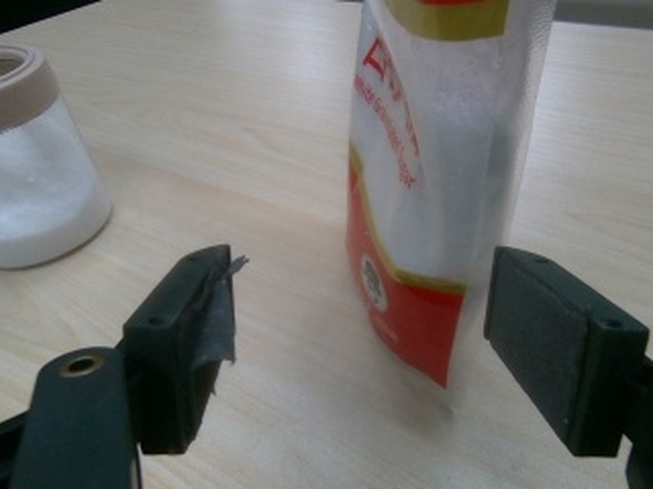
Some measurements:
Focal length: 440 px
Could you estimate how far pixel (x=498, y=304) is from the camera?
10 centimeters
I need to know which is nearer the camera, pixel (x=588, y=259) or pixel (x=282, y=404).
pixel (x=282, y=404)
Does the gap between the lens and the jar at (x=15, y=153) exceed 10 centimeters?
yes
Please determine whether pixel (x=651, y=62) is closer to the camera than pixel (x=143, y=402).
no
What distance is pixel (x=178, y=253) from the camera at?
24 centimeters
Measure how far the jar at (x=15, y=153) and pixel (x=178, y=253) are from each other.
9 centimeters
